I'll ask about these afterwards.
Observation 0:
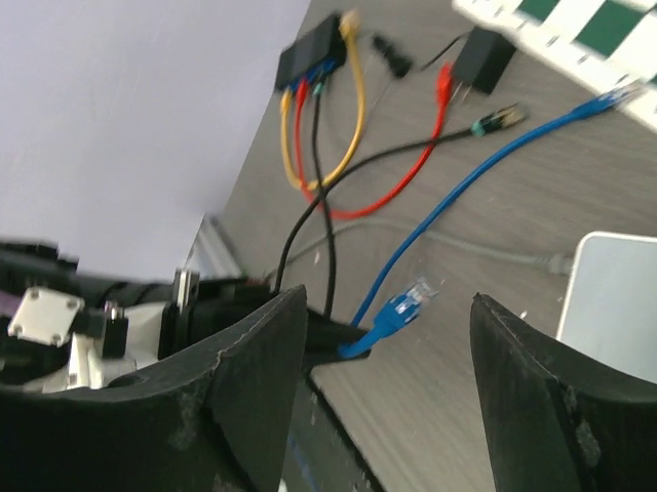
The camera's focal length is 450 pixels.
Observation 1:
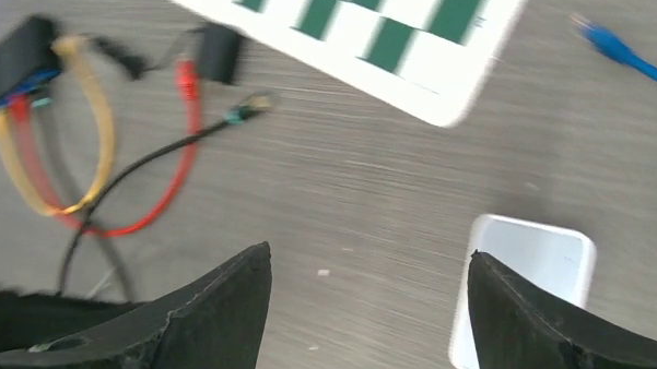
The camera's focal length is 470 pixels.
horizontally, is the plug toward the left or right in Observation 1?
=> Left
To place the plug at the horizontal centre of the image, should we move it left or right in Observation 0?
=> Left
